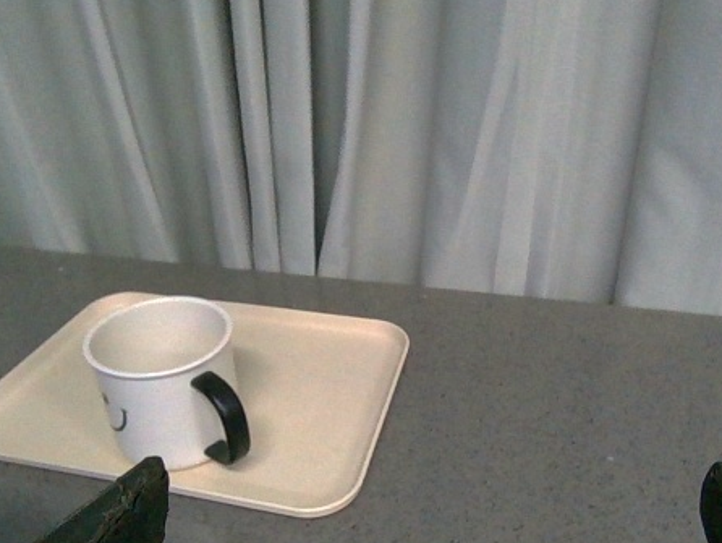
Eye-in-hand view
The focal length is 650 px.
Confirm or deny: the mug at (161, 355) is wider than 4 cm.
yep
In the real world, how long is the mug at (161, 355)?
12.1 cm
